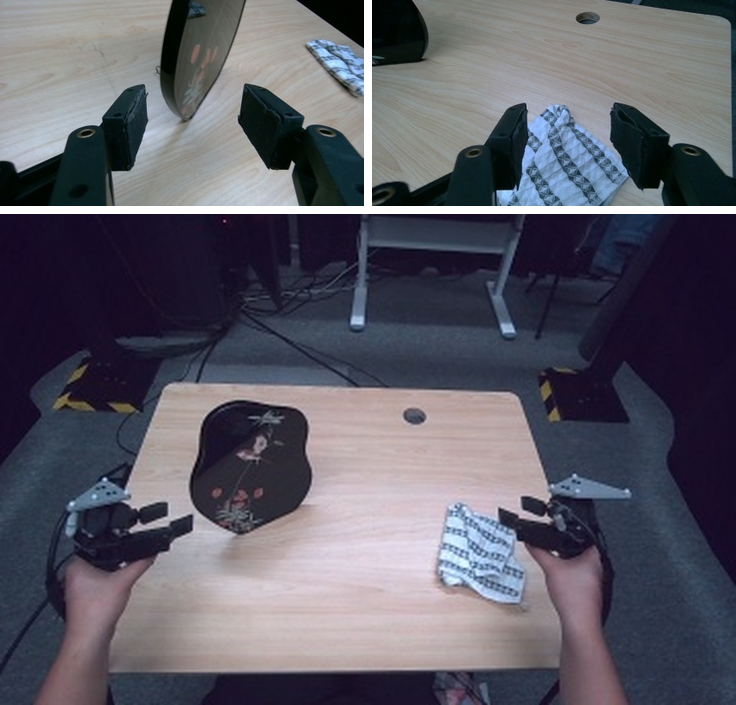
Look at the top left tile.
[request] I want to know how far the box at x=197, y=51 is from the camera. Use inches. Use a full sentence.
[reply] From the lens, the box at x=197, y=51 is about 6 in away.
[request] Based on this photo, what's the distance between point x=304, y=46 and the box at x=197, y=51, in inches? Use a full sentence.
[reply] Point x=304, y=46 and the box at x=197, y=51 sit about 16 in from each other.
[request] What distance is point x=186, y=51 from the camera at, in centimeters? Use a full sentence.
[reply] Point x=186, y=51 is at a depth of 14 cm.
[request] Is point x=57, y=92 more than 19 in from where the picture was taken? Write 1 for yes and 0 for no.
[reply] 0
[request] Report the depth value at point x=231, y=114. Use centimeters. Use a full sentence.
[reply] Point x=231, y=114 sits 27 cm from the camera.
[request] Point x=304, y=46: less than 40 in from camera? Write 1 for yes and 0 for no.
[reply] 1
